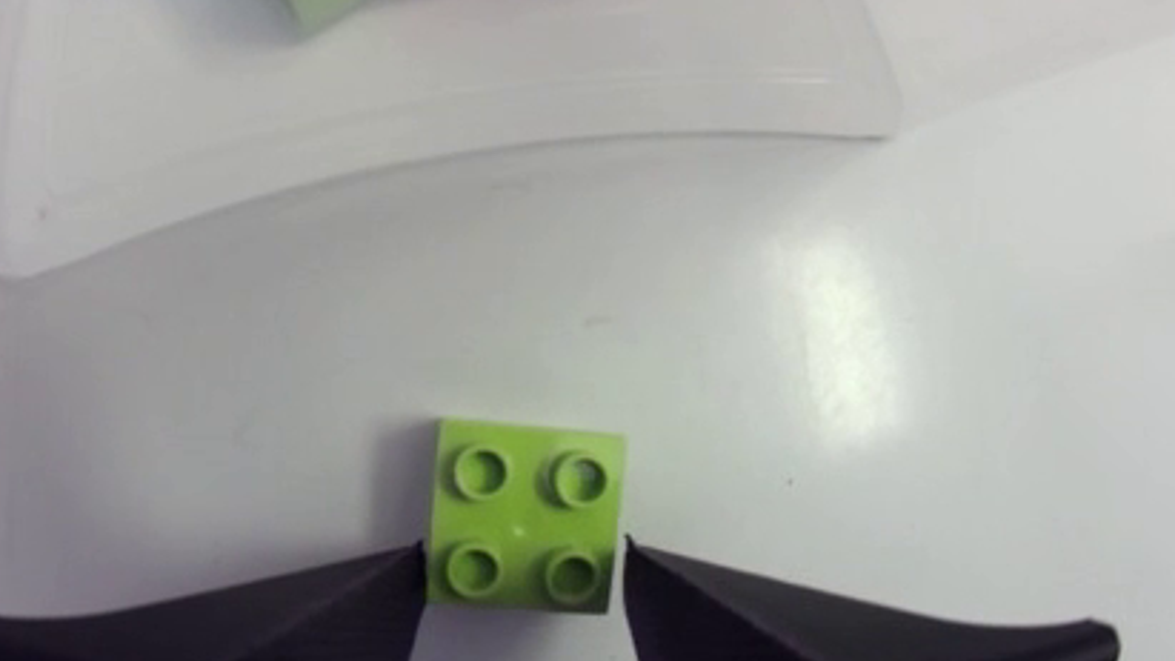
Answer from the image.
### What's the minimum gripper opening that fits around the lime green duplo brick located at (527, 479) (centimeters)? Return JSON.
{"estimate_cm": 3.0}

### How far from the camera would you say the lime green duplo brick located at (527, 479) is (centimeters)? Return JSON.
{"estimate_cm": 10.5}

